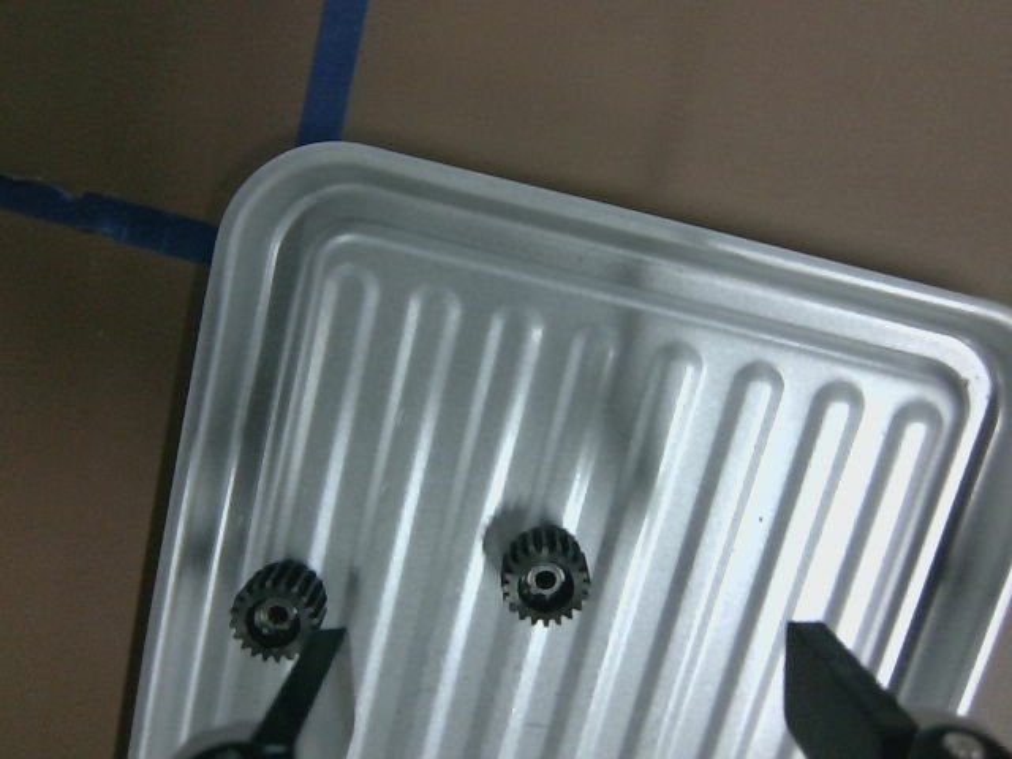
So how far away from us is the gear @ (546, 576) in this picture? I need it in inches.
7.1 in
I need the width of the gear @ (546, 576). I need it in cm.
2.1 cm
